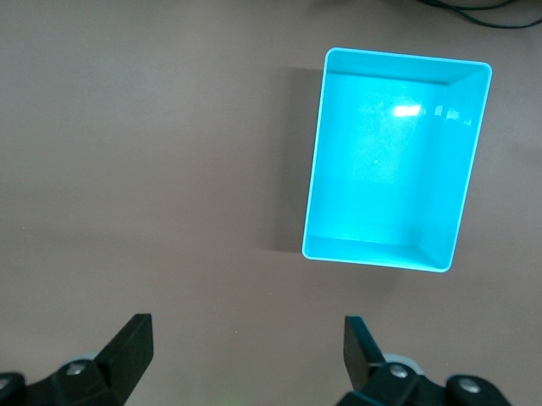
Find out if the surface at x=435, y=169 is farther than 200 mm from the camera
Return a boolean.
True
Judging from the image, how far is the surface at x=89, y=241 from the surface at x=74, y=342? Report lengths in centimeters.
22.8 cm
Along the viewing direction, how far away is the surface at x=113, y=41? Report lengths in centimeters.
57.5 cm
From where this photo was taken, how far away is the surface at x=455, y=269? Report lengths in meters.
0.626 m
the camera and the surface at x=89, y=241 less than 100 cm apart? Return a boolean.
True
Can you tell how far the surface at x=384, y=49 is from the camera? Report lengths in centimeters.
56.2 cm
